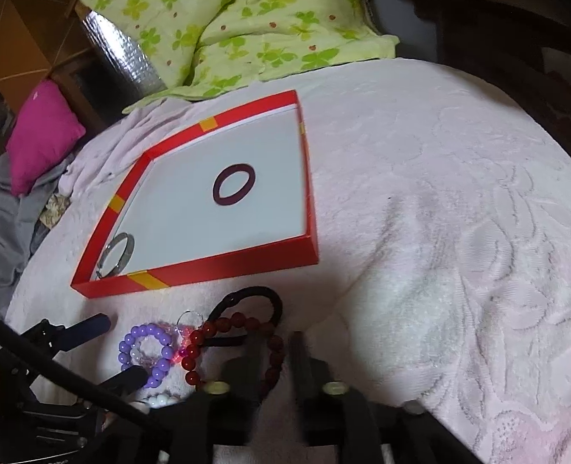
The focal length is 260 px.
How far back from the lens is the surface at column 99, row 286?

around 203 mm

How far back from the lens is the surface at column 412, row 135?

around 242 mm

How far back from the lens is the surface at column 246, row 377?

around 79 mm

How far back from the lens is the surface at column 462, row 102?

around 270 mm

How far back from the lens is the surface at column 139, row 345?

around 171 mm

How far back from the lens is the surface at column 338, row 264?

around 169 mm

